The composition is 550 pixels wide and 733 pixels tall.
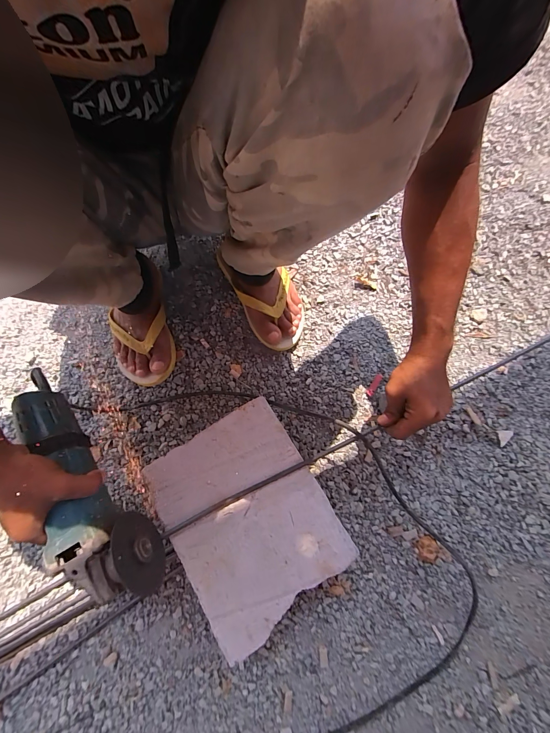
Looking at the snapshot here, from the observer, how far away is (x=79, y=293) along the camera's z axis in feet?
1.033

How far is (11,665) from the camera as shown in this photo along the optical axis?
0.399 m

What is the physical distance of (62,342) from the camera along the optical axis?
1.743 ft

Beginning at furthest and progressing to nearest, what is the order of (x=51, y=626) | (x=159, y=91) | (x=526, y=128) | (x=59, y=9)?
(x=526, y=128), (x=51, y=626), (x=159, y=91), (x=59, y=9)

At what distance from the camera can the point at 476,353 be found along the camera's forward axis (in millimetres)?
507

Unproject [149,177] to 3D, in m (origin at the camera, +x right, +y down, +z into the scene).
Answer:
(-0.145, -0.220, 0.338)

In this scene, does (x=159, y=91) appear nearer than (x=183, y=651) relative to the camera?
Yes

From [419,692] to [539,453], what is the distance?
373mm

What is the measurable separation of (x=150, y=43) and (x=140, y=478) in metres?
0.492

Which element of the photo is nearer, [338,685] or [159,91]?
[159,91]

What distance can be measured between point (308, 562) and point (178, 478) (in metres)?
0.197

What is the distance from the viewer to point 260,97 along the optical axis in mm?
138

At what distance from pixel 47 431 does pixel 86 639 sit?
0.309 meters

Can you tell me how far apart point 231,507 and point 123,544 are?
12.6 centimetres

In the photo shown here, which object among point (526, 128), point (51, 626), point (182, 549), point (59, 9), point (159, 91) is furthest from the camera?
point (526, 128)

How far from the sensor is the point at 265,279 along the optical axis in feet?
1.635

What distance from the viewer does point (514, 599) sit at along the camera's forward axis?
40.5 centimetres

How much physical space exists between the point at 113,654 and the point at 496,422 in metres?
0.656

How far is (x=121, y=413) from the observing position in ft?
1.596

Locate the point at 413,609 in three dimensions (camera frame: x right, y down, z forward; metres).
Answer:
(0.193, 0.338, 0.405)

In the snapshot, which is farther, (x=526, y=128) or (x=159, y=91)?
(x=526, y=128)

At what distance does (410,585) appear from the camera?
1.353 feet

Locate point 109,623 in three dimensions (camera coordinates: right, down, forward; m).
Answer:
(-0.232, 0.361, 0.409)
